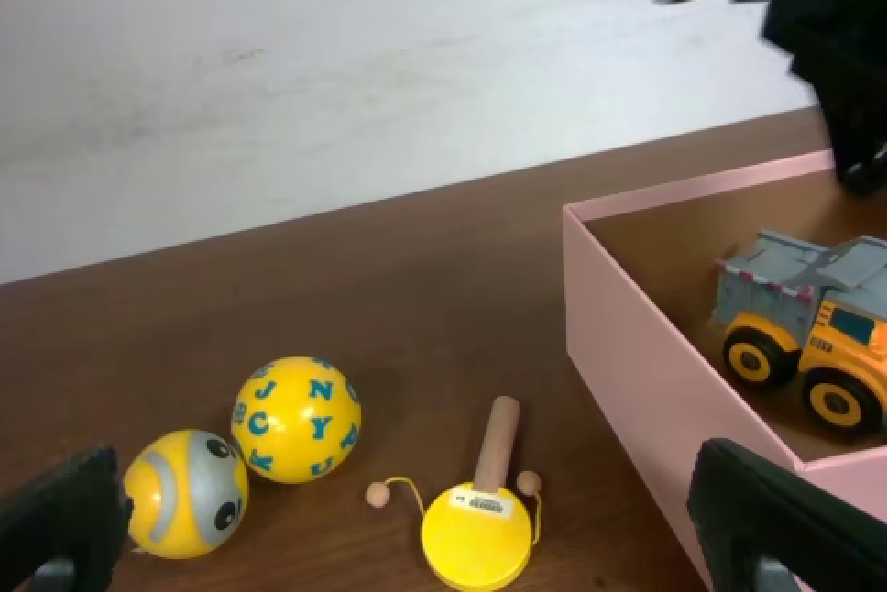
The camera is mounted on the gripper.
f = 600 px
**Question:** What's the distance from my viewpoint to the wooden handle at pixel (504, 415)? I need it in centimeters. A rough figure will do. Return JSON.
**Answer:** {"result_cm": 31}

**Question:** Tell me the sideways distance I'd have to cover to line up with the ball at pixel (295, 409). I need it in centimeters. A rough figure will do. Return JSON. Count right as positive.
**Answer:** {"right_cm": -6}

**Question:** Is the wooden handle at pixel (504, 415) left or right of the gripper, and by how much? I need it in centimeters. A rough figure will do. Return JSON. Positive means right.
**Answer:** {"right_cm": 5}

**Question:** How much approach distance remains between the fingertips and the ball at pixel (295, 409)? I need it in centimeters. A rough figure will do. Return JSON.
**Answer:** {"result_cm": 15}

